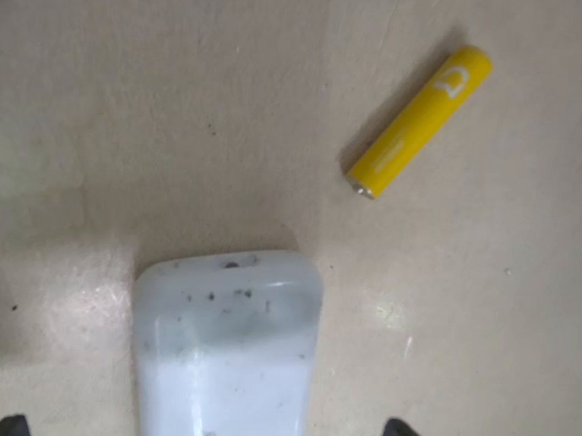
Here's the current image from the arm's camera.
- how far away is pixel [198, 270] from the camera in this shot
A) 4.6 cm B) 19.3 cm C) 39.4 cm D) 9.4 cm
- D
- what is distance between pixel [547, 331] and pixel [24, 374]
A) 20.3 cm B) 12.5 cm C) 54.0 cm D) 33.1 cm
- A
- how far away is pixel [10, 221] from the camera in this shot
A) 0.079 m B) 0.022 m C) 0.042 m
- A
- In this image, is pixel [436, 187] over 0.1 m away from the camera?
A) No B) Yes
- B
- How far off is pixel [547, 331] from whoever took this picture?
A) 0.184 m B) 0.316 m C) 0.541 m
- A
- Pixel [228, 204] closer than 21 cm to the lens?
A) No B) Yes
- B
